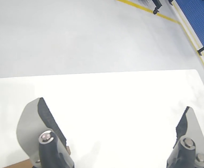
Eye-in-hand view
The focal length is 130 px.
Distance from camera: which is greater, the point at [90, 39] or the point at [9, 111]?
The point at [90, 39].
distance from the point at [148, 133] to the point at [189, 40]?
10.8 feet.
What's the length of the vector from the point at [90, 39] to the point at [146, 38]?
3.2 feet.
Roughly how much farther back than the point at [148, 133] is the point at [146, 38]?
5.0 feet.
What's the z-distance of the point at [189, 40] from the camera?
9.2 feet.
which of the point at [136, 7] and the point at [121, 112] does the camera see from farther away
The point at [136, 7].
